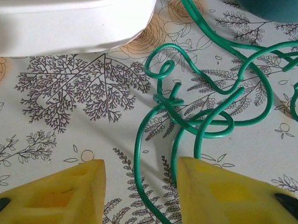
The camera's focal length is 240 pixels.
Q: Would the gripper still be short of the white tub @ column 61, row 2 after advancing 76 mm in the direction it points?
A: Nope.
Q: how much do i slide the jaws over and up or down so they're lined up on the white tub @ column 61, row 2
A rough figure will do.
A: Left: 33 mm, up: 58 mm.
